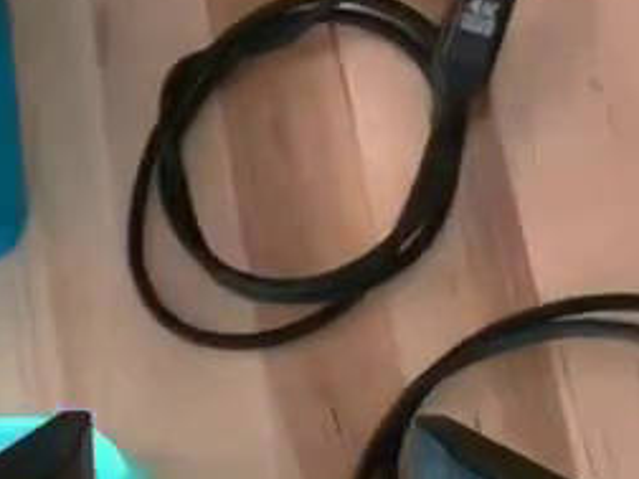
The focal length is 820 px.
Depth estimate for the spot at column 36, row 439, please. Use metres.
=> That's 0.089 m.
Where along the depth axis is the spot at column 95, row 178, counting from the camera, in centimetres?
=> About 29.7 cm from the camera.
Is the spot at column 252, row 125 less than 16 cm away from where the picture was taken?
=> no
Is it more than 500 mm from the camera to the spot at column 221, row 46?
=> no
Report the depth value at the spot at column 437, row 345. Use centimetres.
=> Somewhere near 26.7 cm.
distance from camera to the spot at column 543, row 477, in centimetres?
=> Roughly 9.0 cm.
